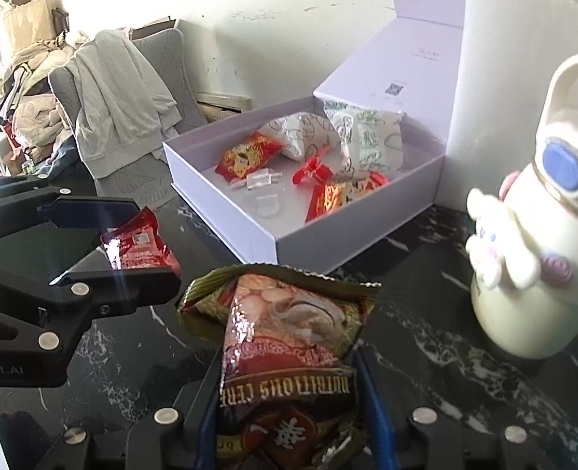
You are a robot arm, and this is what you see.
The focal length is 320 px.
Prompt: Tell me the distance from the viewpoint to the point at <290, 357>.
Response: Roughly 89 millimetres.

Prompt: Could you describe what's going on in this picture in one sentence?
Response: A black gripper is over a dark marbled table with a shiny food packet in front, an open pale purple box holding more packets, and a chair draped with a grey garment in the background.

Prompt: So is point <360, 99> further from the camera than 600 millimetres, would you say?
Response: no

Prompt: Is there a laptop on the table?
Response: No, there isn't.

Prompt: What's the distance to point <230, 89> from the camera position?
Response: It's about 947 millimetres away.

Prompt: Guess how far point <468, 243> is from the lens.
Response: It's about 182 millimetres away.

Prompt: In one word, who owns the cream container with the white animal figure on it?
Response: Unknown

